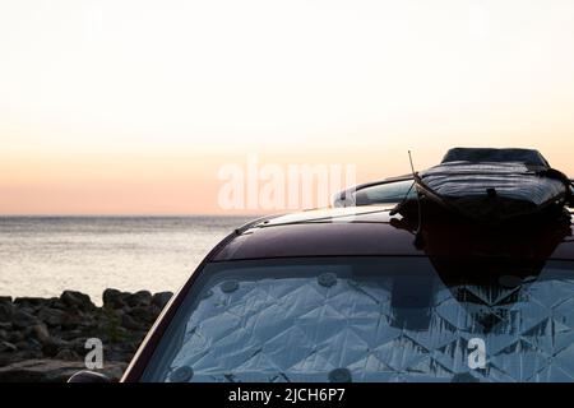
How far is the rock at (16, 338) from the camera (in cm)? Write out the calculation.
Edges: (5, 336), (25, 336)
Physical size ≈ 36.2 cm
Size in the image = 25 − 5 = 20 px
Focal length ≈ 1050 px
Depth = focal length × physical size / size in the image = 1050 × 36.2 / 20 = 1900.5 cm
